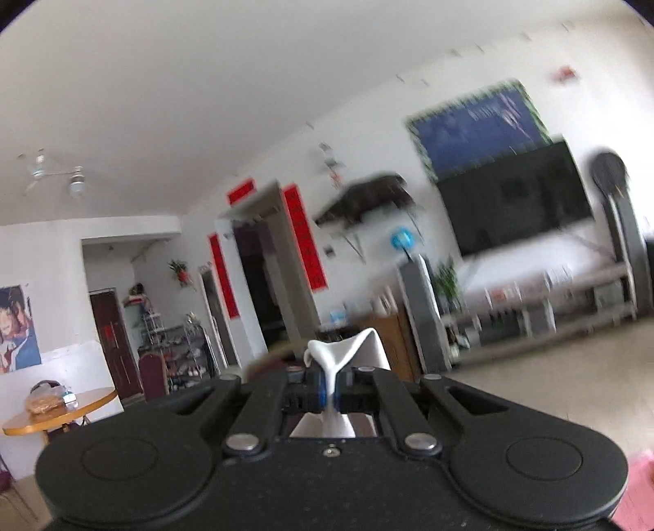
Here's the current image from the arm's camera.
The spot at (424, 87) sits 2145mm from the camera.
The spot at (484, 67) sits 1859mm from the camera.
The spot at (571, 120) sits 1586mm from the camera.
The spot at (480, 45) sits 1816mm from the camera.
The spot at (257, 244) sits 3437mm from the camera.
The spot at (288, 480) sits 46mm from the camera.
